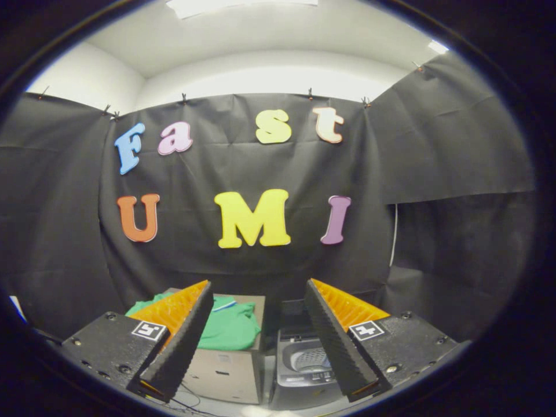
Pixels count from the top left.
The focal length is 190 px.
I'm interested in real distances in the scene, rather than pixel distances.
[request] distance from point (226,214) to point (239,291)?
[reply] Around 499 millimeters.
[request] Say the depth of point (226,214).
[reply] The depth is 889 millimeters.
[request] How far apart are point (236,161) and point (318,247) in real space, point to point?
[reply] Straight line: 667 millimeters.
[request] Could you estimate how far point (129,105) is from the camera?
[reply] Close to 960 millimeters.
